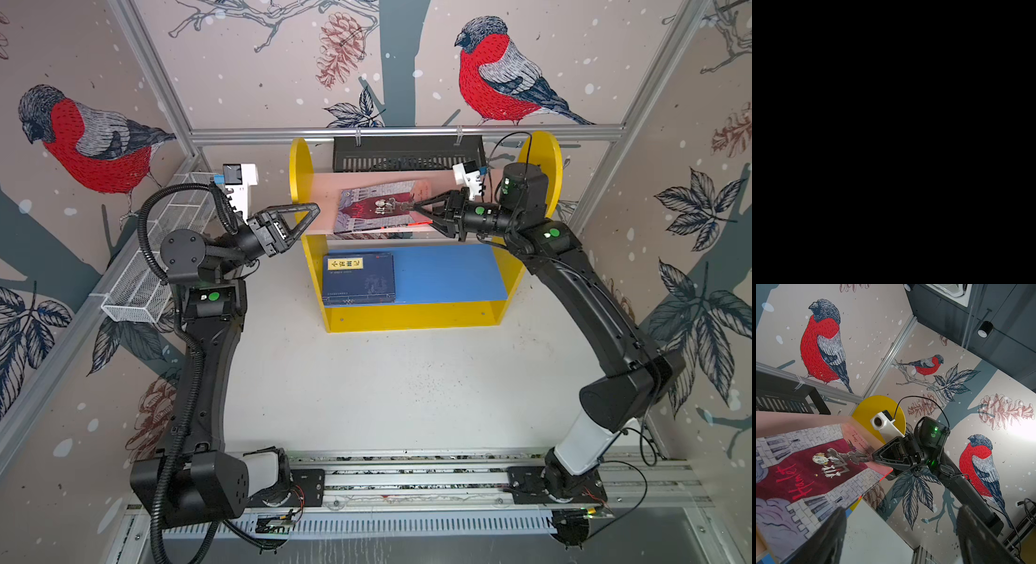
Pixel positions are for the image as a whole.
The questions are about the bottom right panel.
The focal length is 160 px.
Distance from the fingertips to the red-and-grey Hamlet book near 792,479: 7 inches.
